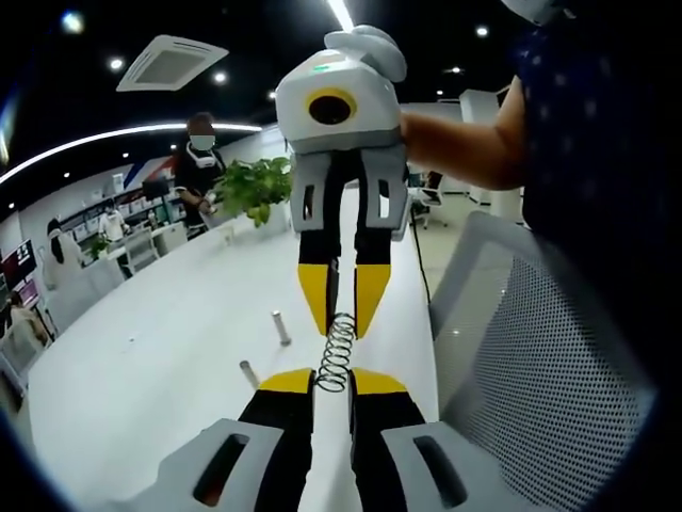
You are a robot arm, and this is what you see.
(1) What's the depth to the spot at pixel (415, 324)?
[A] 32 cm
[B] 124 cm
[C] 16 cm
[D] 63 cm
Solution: A
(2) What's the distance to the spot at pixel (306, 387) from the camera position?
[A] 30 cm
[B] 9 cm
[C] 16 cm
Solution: B
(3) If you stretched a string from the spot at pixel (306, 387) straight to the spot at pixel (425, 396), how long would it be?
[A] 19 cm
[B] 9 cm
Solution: A
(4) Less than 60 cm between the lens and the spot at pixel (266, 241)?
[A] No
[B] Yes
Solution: A
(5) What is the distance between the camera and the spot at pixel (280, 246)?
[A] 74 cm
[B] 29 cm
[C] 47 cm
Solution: A
